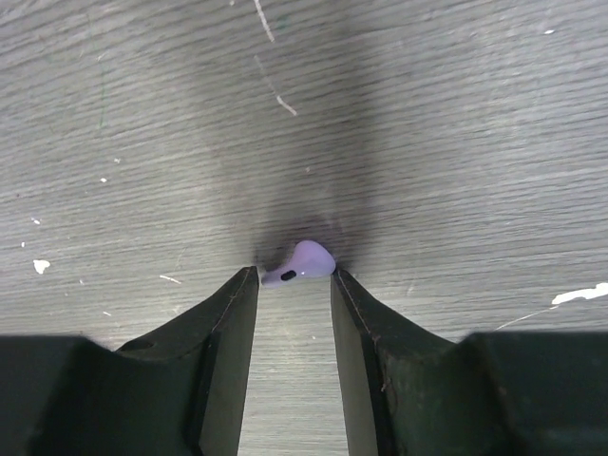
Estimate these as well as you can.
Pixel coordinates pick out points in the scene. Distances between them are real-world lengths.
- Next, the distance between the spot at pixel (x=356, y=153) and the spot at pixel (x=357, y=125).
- 0.9 cm.
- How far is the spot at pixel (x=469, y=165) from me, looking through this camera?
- 11.7 cm.
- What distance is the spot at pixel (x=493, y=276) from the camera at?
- 13.9 cm.
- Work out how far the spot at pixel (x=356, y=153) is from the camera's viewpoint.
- 12.0 cm.
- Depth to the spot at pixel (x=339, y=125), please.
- 11.6 cm.
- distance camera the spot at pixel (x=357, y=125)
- 11.5 cm.
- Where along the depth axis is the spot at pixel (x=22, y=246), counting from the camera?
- 16.8 cm.
